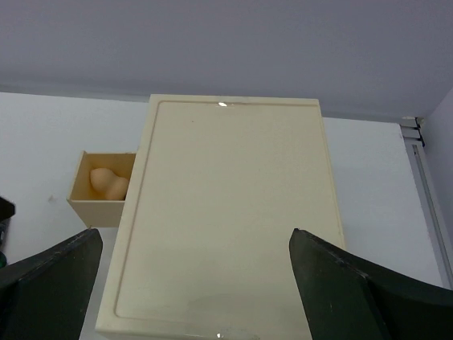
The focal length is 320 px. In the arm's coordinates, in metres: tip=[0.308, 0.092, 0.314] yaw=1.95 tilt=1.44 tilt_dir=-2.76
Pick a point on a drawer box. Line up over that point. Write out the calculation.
Drawer box: at (228, 225)
Going straight down, the gripper lands at: (199, 289)
Offset right in the picture ~ 0.024 m
Offset up in the picture ~ 0.049 m
Picture right, in the arm's axes = (cos(yaw), sin(yaw)) = (cos(1.95), sin(1.95)) = (-0.370, 0.929)
Picture up, in the arm's axes = (-sin(yaw), cos(yaw)) = (-0.929, -0.370)
Move = offset right * picture right + offset up * picture up = 0.024 * (-0.370, 0.929) + 0.049 * (-0.929, -0.370) = (-0.054, 0.004) m
New position = tip + move = (0.308, 0.092) + (-0.054, 0.004) = (0.254, 0.096) m
Length of the move = sqrt((-0.054)**2 + 0.004**2) = 0.054 m
Already lined up (within 0.02 m)? 0.054 >= 0.02, so no
